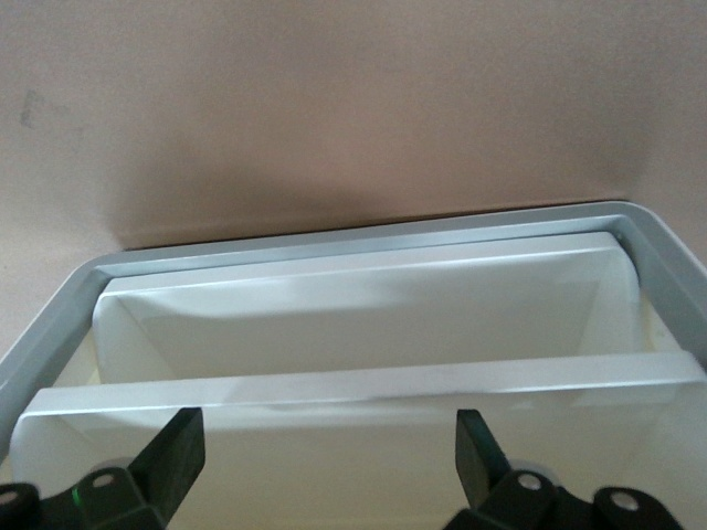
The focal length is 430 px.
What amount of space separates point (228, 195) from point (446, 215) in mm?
109

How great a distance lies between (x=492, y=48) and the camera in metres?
0.159

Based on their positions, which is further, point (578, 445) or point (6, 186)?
point (6, 186)

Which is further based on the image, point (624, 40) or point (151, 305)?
point (151, 305)

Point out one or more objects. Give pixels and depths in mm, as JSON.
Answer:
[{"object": "white drawer", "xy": [365, 310], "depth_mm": 228}]

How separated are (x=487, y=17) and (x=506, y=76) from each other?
2.4 centimetres

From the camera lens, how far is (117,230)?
229 millimetres

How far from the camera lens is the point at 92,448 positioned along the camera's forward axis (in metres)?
0.192

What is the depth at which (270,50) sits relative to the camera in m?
0.164

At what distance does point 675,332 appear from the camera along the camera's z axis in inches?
6.50

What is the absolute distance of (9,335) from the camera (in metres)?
0.300

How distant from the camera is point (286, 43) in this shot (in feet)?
0.530

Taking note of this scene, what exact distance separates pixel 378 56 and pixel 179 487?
16.4cm

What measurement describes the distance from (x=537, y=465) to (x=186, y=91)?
0.220 meters

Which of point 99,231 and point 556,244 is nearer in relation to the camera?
point 556,244

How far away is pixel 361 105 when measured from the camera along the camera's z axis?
177mm

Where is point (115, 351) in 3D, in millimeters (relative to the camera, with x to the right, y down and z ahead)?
(-128, 43, 225)

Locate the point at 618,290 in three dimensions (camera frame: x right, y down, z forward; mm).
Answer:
(120, 10, 195)
